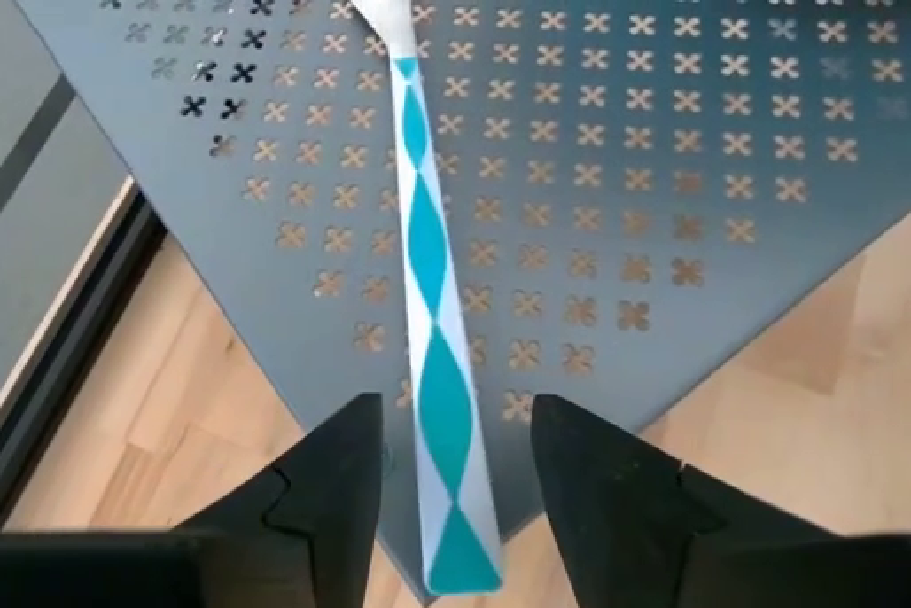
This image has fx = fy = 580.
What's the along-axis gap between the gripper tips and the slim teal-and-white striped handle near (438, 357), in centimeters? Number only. 0.9
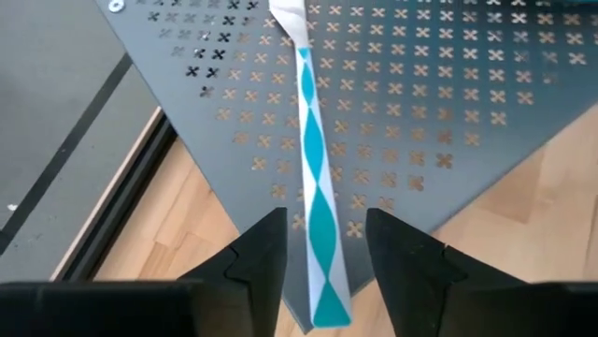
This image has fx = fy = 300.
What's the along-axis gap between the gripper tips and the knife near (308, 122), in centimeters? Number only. 3.3
